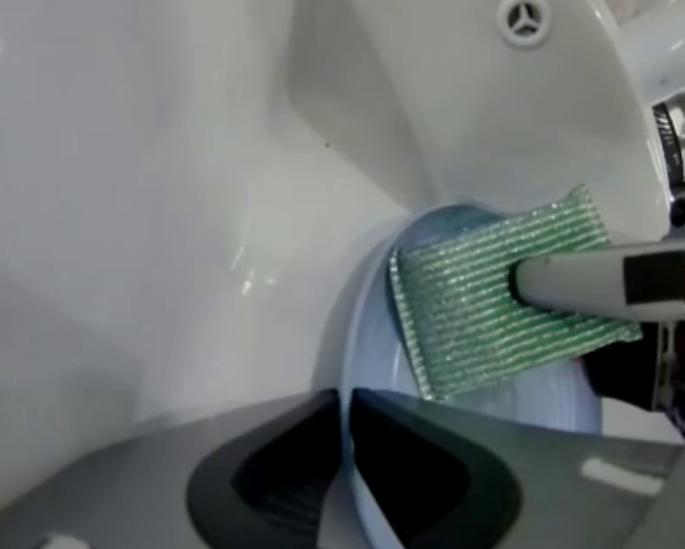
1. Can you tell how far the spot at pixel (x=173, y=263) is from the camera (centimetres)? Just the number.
8.2
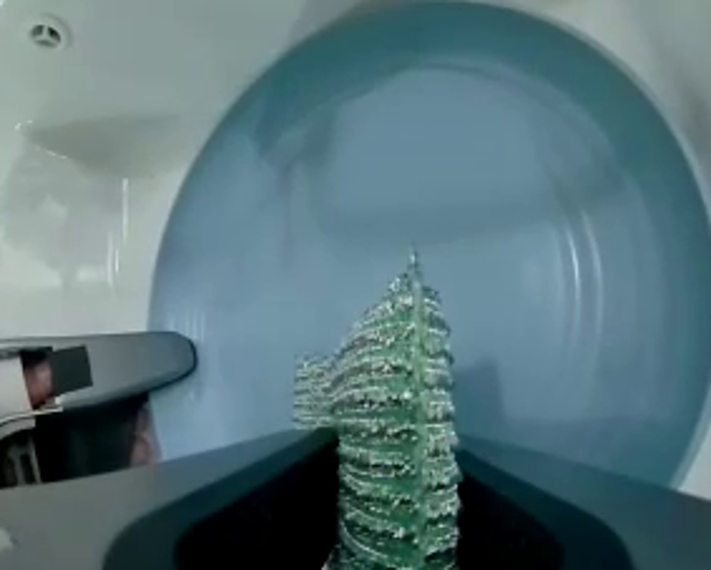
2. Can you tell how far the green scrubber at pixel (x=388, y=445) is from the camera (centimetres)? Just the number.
8.5
